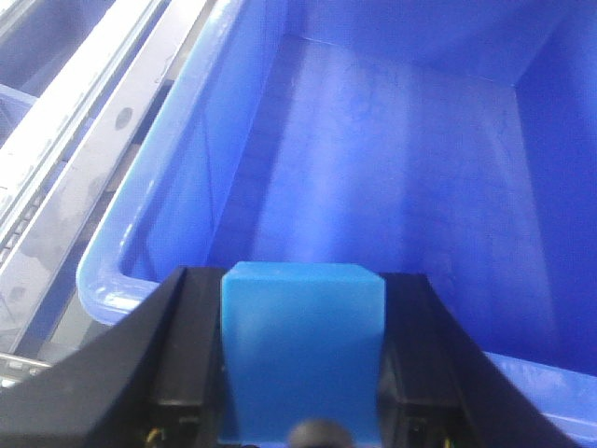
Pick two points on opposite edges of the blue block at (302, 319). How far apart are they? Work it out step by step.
Actual span ≈ 3.2 cm
Endpoints: (300, 421), (304, 264)
Span in the image = √((304 - 300)² + (421 - 264)²) = 157 px
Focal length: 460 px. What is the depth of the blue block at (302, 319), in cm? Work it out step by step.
Depth = focal length · actual span / span in the image = 460 · 3.2 / 157 = 9.4 cm
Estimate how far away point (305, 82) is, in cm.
53.7
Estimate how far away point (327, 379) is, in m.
0.093
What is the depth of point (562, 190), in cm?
43.5
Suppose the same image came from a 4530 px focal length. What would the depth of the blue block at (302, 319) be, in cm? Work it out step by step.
Depth = focal length · actual span / span in the image = 4530 · 3.2 / 157 = 92.3 cm
